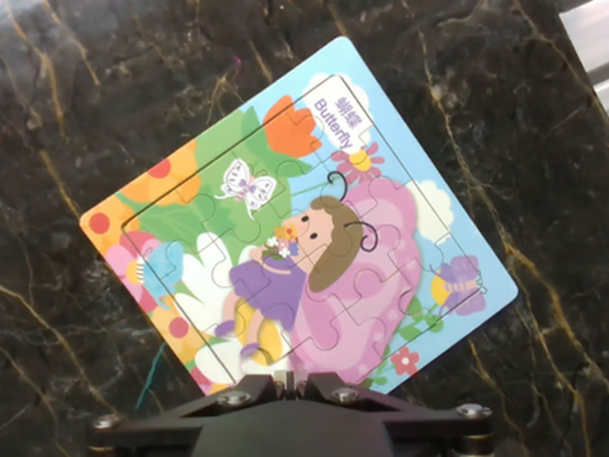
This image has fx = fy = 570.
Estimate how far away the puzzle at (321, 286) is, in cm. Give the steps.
Physical size ~ 14.8 cm
Edge pixels: (211, 127), (393, 389)
Apparent size = sqrt((393 - 211)**2 + (389 - 127)**2) = 319 px
Depth = focal length * physical size / apparent size = 570 * 14.8 / 319 = 26.4 cm
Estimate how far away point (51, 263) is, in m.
0.257
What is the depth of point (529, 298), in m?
0.278
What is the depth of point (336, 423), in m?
0.110
